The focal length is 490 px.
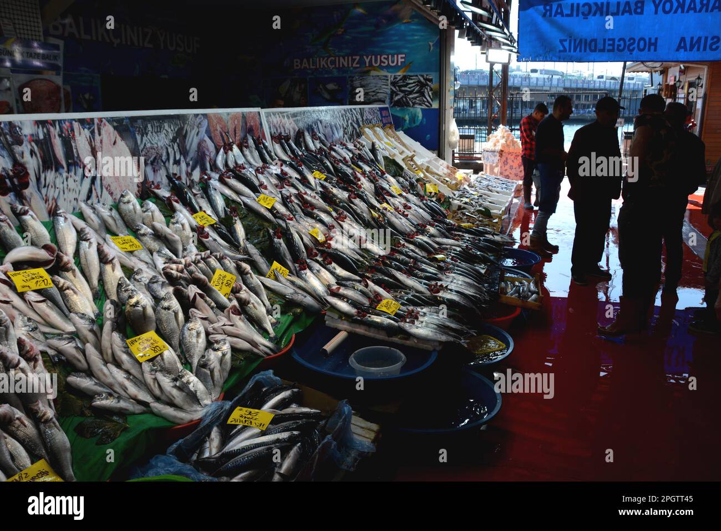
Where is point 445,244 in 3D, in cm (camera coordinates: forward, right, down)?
(568, 98, -25)

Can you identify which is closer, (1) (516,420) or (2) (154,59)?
(1) (516,420)

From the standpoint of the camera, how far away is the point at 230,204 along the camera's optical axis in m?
4.42

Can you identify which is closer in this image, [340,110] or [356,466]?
[356,466]

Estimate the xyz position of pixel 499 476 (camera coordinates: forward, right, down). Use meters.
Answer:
(3.16, 0.89, 1.36)

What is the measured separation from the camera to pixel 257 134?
217 inches

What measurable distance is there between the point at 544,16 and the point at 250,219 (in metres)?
3.05

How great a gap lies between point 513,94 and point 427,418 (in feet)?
60.5

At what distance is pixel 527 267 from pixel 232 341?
4177mm

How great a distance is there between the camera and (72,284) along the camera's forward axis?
282 cm

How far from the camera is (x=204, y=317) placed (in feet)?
10.1

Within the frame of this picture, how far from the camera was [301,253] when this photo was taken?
13.9 ft

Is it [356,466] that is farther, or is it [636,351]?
[636,351]

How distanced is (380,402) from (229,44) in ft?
33.2

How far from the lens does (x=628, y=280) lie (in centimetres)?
485

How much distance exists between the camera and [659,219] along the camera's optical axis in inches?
182

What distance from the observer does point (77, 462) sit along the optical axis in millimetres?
2189

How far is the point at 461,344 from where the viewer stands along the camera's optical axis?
3.56 meters

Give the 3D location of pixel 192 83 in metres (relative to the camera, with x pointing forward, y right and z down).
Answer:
(10.80, -3.69, -3.99)

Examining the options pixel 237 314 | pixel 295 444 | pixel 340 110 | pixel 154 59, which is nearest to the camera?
pixel 295 444

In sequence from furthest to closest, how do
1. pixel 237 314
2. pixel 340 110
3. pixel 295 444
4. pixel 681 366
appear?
pixel 340 110
pixel 681 366
pixel 237 314
pixel 295 444

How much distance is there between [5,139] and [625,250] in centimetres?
512

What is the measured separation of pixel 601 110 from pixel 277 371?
196 inches
